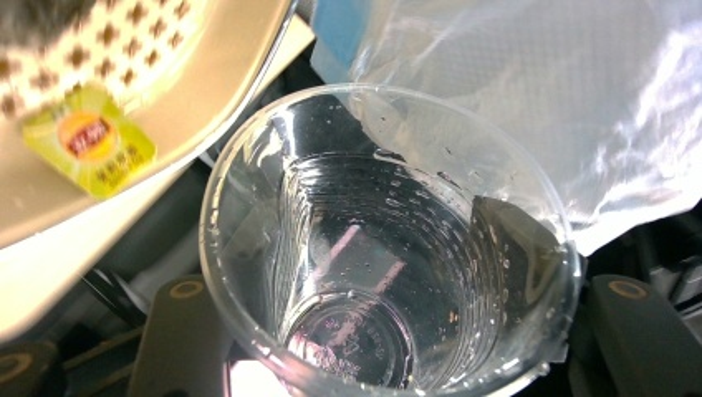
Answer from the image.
Tell me how far into the scene the spot at [278, 25] sits, measured from the camera.
A. 21.0 centimeters B. 14.1 centimeters
B

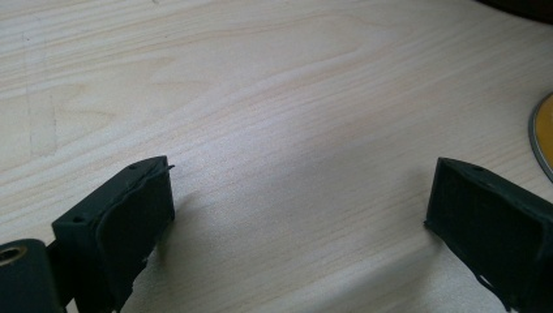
Tell me how far into the scene the spot at [69, 76] sits, measured from the camera.
A. 6.9 centimeters B. 3.8 centimeters C. 12.6 centimeters D. 2.1 centimeters
C

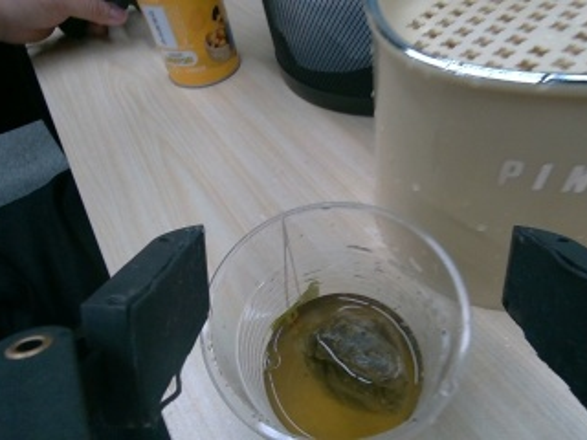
Tell me how far into the scene the spot at [547, 279] sits, measured from the camera.
A. 4.2 centimeters B. 7.8 centimeters
B

